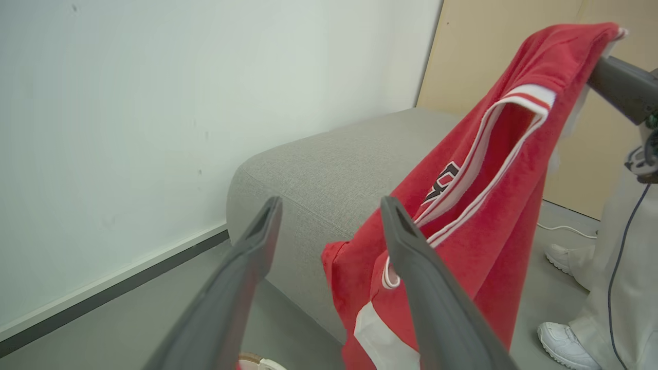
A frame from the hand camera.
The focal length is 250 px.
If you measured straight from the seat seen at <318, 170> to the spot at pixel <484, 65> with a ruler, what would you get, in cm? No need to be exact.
About 116 cm.
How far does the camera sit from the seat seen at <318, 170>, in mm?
About 520 mm.
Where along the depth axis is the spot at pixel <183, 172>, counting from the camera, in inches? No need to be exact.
About 23 in.
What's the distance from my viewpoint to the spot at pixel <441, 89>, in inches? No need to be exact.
About 52 in.
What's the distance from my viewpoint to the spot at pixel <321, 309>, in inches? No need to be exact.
About 18 in.
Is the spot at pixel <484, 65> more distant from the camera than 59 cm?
Yes.
